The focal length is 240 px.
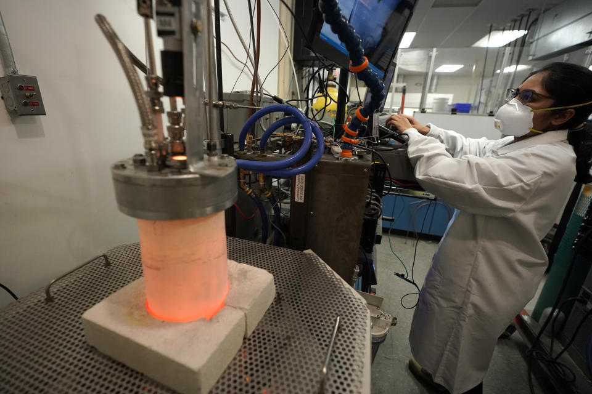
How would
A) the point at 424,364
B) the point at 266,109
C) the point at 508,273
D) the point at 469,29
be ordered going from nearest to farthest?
the point at 266,109 → the point at 508,273 → the point at 424,364 → the point at 469,29

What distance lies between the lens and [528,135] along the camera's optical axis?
101cm

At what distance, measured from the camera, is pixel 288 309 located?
0.52 m

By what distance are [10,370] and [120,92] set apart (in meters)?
1.02

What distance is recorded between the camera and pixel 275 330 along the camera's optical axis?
464 millimetres

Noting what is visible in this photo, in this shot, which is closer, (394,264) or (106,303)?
(106,303)

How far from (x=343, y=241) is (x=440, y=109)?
146 inches

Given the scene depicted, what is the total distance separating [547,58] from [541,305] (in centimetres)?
314

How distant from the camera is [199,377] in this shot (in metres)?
0.33

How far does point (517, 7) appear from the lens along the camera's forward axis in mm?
3064

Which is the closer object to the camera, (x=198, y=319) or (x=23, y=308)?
(x=198, y=319)

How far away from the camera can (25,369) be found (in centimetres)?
37

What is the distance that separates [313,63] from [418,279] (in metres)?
2.19

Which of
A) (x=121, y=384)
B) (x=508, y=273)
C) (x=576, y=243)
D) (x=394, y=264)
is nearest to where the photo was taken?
(x=121, y=384)

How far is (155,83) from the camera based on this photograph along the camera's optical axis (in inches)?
14.4

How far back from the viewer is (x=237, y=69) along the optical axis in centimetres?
181

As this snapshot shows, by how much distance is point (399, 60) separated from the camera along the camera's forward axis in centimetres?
417

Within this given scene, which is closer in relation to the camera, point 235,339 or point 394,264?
point 235,339

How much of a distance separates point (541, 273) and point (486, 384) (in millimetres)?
769

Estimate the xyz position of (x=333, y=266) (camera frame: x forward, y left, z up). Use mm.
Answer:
(803, -122, -227)

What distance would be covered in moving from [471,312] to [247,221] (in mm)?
983

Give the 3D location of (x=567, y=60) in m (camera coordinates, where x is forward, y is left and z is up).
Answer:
(2.67, -2.96, 1.50)

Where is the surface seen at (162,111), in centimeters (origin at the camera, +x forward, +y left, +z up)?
(37, 20, 13)
